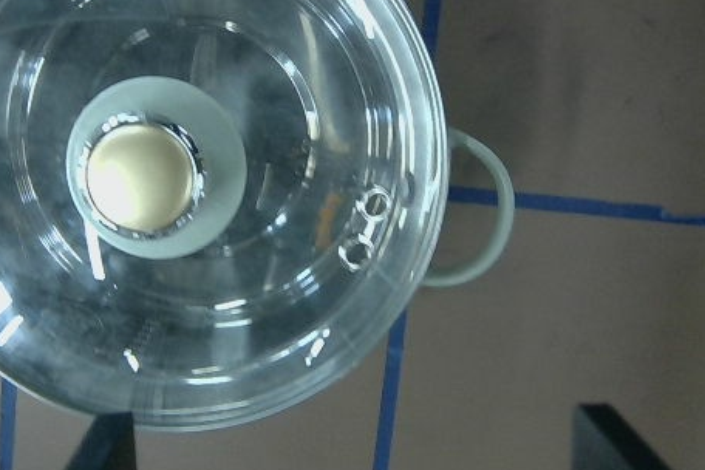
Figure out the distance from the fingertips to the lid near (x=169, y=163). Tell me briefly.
I estimate 0.117 meters.

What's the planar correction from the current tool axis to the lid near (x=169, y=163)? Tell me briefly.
Go 0.055 meters to the left and 0.049 meters up.

